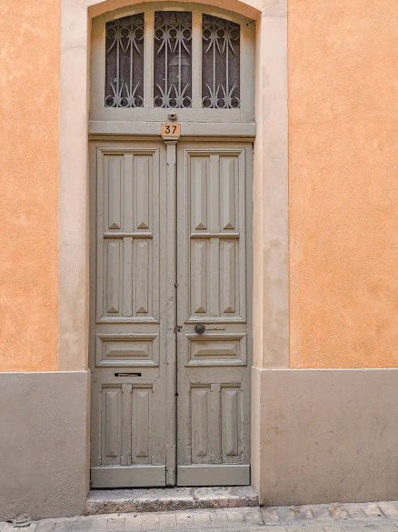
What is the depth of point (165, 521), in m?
5.285
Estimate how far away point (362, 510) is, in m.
5.402
